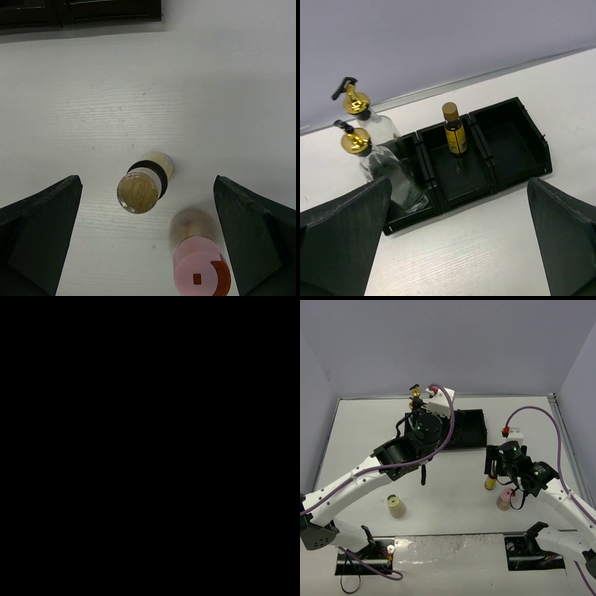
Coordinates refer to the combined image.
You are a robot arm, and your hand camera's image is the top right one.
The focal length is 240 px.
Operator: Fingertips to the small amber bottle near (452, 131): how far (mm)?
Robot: ~347 millimeters
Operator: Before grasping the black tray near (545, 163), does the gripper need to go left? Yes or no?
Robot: No
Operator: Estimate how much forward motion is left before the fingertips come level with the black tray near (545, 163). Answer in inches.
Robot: ~9 inches
